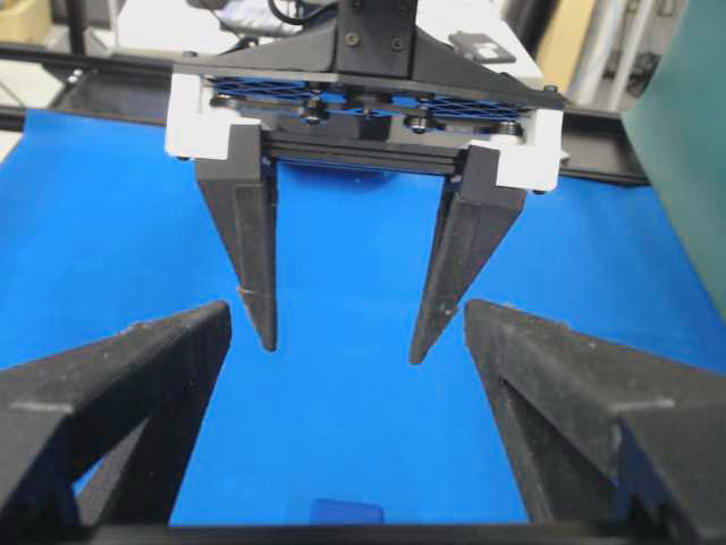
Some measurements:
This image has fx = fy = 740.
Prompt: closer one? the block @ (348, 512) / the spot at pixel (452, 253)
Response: The spot at pixel (452, 253)

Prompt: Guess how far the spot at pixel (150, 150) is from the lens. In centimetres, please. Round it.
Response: 74 cm

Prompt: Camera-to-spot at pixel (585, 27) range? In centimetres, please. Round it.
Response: 228 cm

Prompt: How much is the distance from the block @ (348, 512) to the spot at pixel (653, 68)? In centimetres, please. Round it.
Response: 237 cm

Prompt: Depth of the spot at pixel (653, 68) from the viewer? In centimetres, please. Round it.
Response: 244 cm

